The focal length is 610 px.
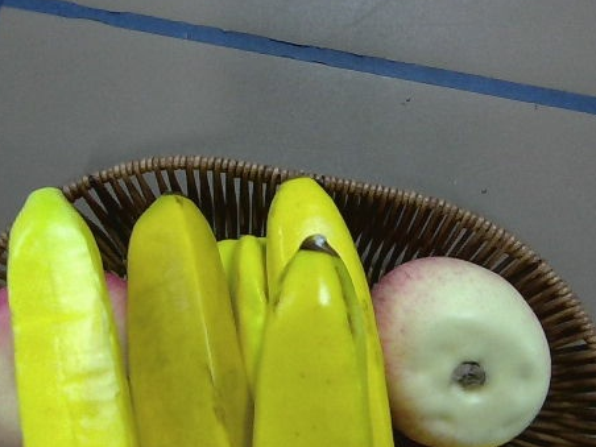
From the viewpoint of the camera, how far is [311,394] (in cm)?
19.4

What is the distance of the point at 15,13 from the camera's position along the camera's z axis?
1.108 feet

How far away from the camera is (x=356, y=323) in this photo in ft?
0.669

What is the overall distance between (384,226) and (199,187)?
0.296 ft

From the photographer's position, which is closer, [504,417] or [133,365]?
[133,365]

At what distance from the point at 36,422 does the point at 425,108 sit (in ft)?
0.790

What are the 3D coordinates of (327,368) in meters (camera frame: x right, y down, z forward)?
(0.009, 0.046, 0.196)

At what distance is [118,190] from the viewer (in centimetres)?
28.3

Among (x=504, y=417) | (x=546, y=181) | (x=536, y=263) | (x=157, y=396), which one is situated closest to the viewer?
(x=157, y=396)

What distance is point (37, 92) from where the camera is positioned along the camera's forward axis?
0.331m

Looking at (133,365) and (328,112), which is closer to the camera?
(133,365)

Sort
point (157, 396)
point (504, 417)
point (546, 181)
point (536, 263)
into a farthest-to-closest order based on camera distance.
1. point (546, 181)
2. point (536, 263)
3. point (504, 417)
4. point (157, 396)

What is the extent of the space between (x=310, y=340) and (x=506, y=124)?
0.196 meters

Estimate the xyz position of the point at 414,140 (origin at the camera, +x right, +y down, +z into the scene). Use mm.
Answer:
(63, -45, 329)

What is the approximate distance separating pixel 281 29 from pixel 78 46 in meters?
0.114

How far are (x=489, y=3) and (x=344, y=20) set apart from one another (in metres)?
0.082

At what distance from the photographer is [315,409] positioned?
19.4cm

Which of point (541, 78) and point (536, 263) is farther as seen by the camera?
point (541, 78)

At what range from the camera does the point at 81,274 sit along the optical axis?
21.0 centimetres

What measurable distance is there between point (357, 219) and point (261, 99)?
91 mm

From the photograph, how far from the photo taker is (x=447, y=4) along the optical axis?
13.42 inches

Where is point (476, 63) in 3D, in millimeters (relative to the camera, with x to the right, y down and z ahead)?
(99, -88, 336)

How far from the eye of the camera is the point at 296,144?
0.328 m
